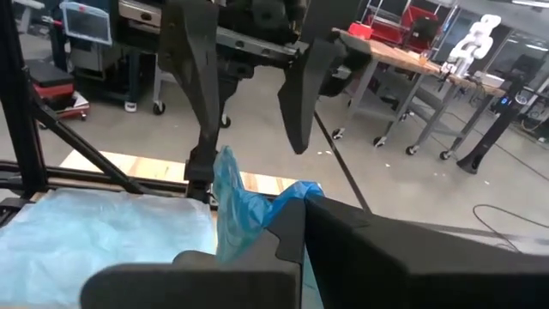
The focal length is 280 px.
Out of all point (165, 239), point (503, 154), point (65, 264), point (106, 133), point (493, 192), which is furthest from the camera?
point (503, 154)

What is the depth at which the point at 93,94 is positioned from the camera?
2424mm

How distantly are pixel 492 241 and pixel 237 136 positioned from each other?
2462 millimetres

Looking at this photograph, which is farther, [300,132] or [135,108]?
[135,108]

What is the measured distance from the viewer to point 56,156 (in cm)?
174.9

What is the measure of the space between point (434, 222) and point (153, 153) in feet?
7.838

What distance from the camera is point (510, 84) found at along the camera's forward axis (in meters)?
3.265

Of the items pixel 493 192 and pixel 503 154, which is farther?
pixel 503 154

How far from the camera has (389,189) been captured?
2.626 metres

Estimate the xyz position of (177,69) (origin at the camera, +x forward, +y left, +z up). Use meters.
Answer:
(0.190, 0.068, 0.059)

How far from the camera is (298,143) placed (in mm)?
182

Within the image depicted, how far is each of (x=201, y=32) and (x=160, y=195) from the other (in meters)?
0.626

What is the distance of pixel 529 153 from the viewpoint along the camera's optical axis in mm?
4785

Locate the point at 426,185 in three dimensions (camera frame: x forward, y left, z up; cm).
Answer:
(289.9, -158.6, -30.8)

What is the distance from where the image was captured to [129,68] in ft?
7.804

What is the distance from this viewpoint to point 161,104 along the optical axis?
8.295 feet

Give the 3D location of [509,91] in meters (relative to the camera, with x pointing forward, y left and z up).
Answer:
(3.264, -2.773, 0.774)

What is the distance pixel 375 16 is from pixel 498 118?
2283mm

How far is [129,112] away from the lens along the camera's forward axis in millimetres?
2430

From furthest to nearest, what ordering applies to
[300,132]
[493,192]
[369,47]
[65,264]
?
[493,192] > [65,264] > [369,47] > [300,132]

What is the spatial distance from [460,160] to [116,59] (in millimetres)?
4097

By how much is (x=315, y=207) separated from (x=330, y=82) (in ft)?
0.600
